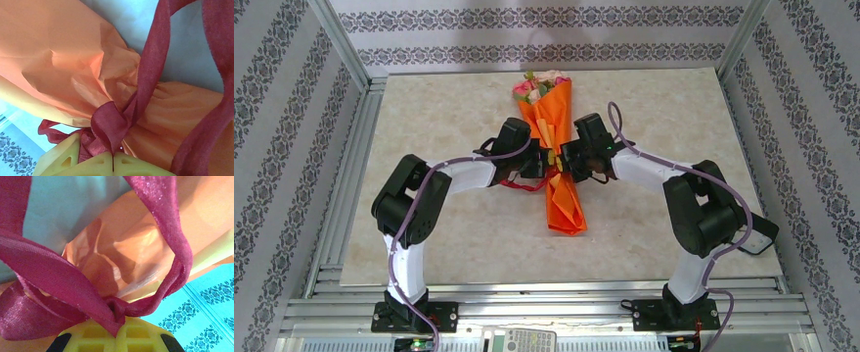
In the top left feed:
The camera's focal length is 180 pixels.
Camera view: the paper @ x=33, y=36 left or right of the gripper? left
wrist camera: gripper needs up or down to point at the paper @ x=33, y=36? up
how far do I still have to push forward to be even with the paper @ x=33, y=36 24 mm
